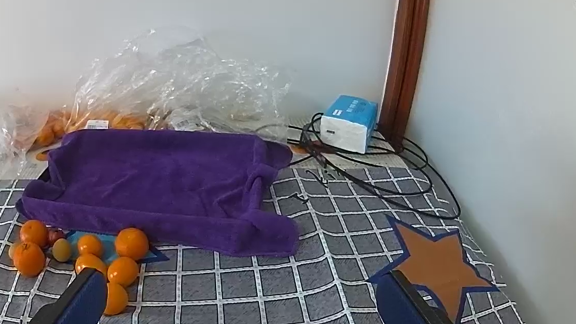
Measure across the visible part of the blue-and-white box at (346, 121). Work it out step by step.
Real span ≈ 9.3 cm
Edge pixels: (322, 115), (373, 129)
Span in pixels = √((373 − 322)² + (129 − 115)²) = 53 px
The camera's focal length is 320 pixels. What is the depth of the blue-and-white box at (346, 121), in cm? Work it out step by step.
Depth = focal length × real span ÷ span in pixels = 320 × 9.3 ÷ 53 = 56.2 cm
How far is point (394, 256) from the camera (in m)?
0.349
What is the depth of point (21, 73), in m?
0.562
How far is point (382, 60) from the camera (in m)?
0.629
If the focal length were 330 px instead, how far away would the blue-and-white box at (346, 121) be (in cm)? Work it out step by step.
Depth = focal length × real span ÷ span in pixels = 330 × 9.3 ÷ 53 = 57.9 cm
